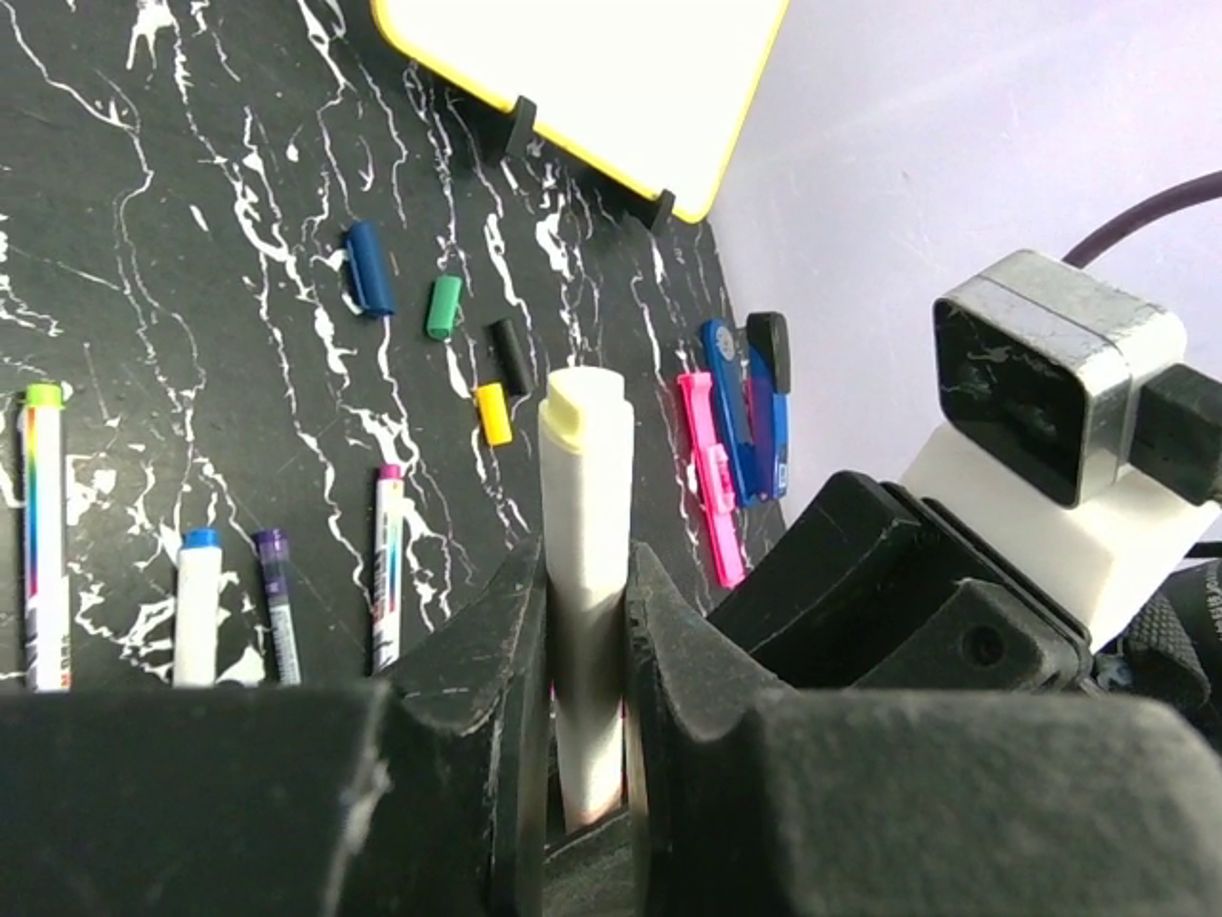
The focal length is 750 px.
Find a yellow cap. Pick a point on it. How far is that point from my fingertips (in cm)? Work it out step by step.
Where the fingertips would meet: at (588, 558), depth: about 14.9 cm
Yellow cap: at (489, 396), depth: about 38.0 cm
Ahead = object depth - fingertip depth = 38.0 - 14.9 = 23.1 cm
Right of the fingertips: about -5.3 cm
Down from the fingertips: about -5.3 cm
Straight-line distance = sqrt(ahead^2 + right^2 + down^2) = sqrt(23.1^2 + (-5.3)^2 + (-5.3)^2) = 24.3 cm
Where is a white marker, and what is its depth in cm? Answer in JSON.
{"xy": [587, 428], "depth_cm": 12.3}
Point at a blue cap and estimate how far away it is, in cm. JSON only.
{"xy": [201, 535], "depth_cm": 25.4}
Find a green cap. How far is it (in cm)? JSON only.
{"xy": [44, 392], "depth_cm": 22.4}
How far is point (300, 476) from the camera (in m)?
0.297
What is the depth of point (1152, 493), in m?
0.151
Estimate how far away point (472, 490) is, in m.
0.371
